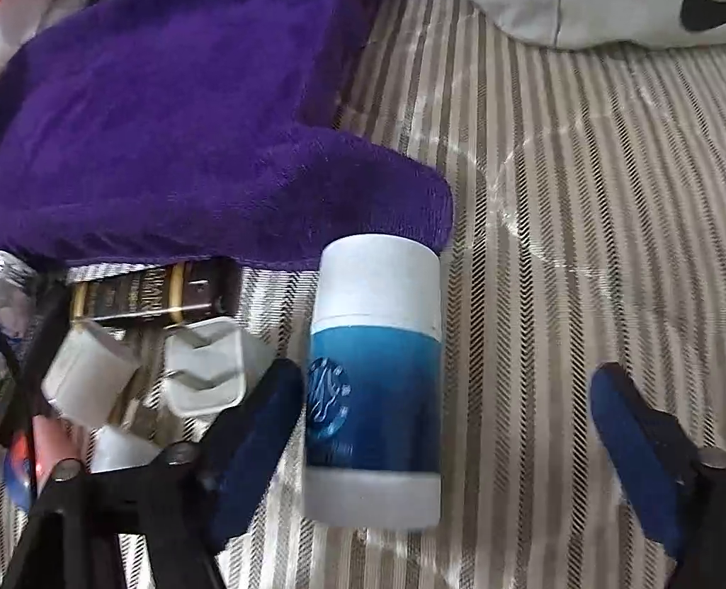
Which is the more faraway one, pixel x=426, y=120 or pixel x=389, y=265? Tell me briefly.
Pixel x=426, y=120 is deeper.
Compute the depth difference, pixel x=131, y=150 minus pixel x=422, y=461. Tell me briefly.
It's 0.101 metres deeper.
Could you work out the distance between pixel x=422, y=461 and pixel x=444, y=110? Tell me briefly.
Looks like 0.146 metres.
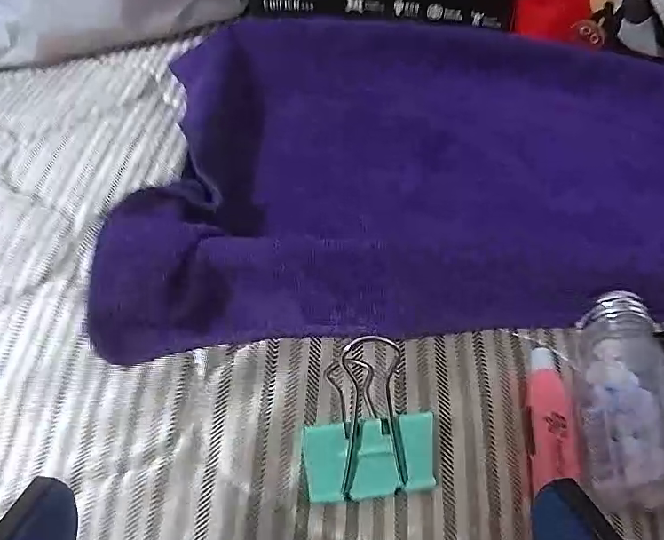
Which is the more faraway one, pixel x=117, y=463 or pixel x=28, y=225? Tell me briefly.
Pixel x=28, y=225 is deeper.
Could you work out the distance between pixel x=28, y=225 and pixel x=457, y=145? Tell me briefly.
Looks like 0.233 metres.
